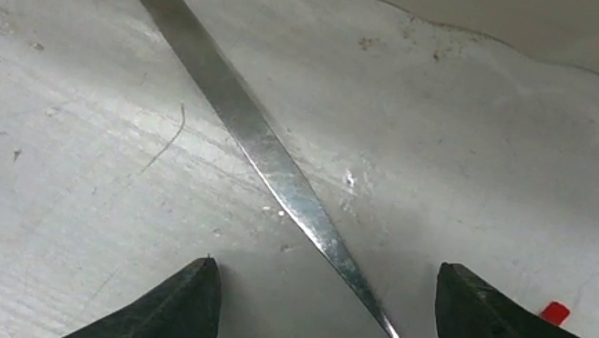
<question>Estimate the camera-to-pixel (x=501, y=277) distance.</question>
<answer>The camera is 15.3 cm from pixel (x=501, y=277).</answer>
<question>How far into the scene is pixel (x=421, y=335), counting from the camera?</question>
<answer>It's 15.1 cm away.</answer>
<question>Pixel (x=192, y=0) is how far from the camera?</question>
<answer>Looks like 16.1 cm.</answer>
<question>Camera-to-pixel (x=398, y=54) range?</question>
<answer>I'd estimate 15.9 cm.</answer>
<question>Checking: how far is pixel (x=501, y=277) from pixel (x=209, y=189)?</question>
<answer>I get 7.9 cm.</answer>
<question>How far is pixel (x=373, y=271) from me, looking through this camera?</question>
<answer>Pixel (x=373, y=271) sits about 15.3 cm away.</answer>
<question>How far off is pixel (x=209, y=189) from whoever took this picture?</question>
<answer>The depth is 15.5 cm.</answer>
